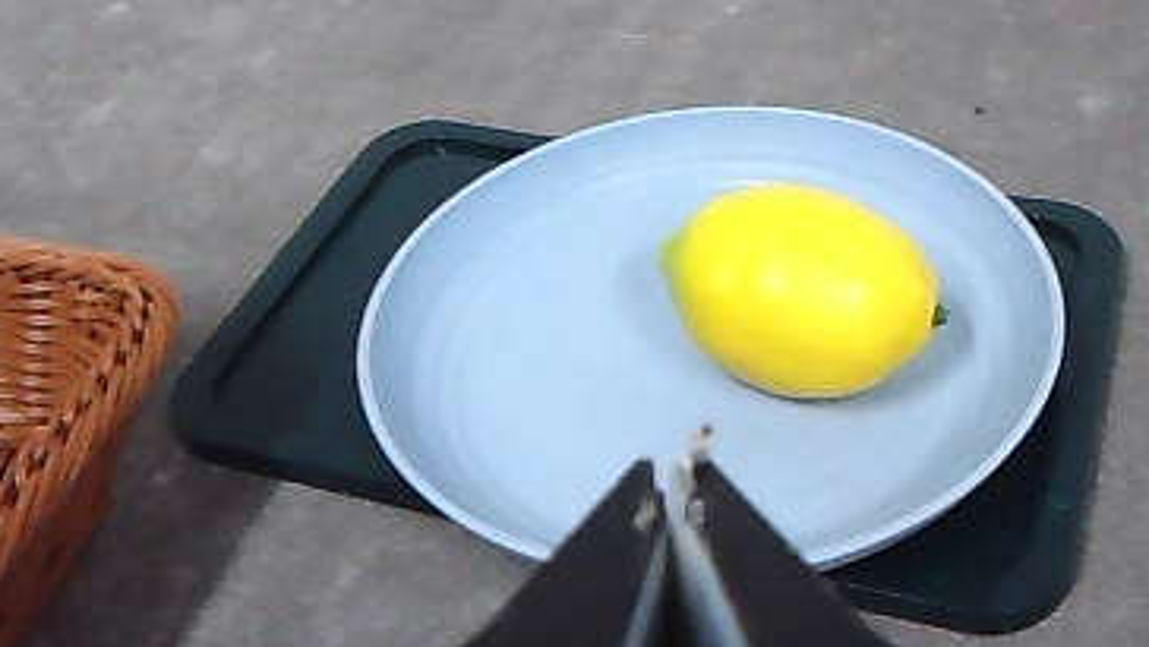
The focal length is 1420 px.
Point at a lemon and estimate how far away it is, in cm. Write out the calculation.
Location: (806, 288)
Edge pixels: (714, 199), (888, 373)
Span in pixels = √((888 - 714)² + (373 - 199)²) = 246 px
Real span ≈ 6.7 cm
Depth = focal length × real span / span in pixels = 1420 × 6.7 / 246 = 38.7 cm
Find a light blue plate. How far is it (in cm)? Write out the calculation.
Location: (531, 361)
Edge pixels: (365, 323), (1062, 346)
Span in pixels = √((1062 - 365)² + (346 - 323)²) = 697 px
Real span ≈ 19.7 cm
Depth = focal length × real span / span in pixels = 1420 × 19.7 / 697 = 40.1 cm
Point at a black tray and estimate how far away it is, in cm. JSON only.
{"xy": [263, 402], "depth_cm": 43.4}
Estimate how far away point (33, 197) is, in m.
0.539
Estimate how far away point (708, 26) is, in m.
0.587
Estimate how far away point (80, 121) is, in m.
0.578
